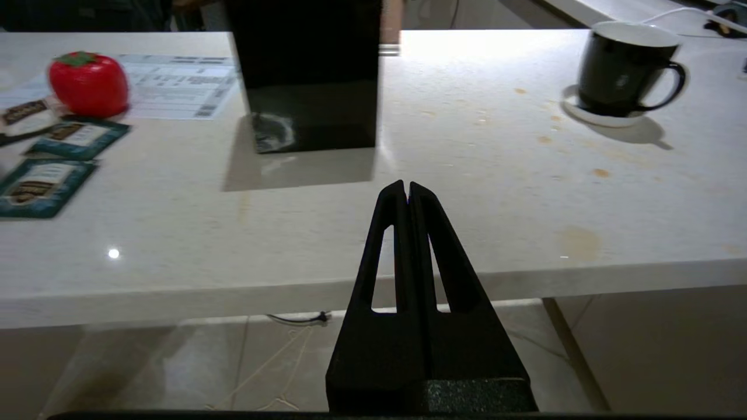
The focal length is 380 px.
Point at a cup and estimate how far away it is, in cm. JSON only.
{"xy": [631, 48], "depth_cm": 41.3}
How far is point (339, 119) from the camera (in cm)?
39.4
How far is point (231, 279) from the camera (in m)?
0.288
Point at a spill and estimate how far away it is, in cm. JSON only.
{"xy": [579, 242], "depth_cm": 32.3}
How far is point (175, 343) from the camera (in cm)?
117.2
